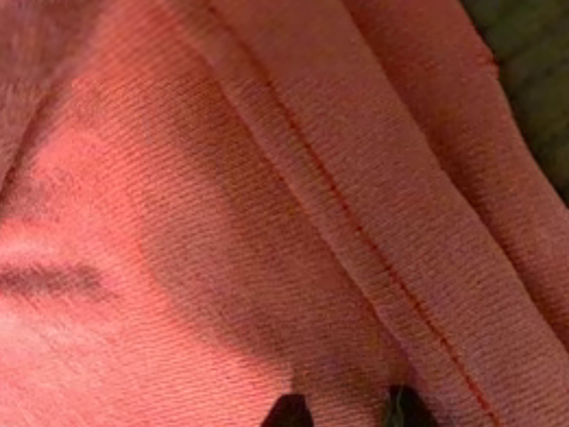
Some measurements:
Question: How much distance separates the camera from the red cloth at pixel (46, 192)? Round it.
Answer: 0.10 m.

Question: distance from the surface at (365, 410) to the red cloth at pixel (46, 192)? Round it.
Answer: 0.05 m.

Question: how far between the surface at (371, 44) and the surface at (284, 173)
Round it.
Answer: 0.02 m.

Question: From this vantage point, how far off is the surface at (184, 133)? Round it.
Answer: 0.09 m.

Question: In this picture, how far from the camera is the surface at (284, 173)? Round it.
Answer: 0.09 m.

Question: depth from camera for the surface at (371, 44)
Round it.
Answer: 0.08 m.

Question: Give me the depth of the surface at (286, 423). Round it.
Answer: 0.08 m.

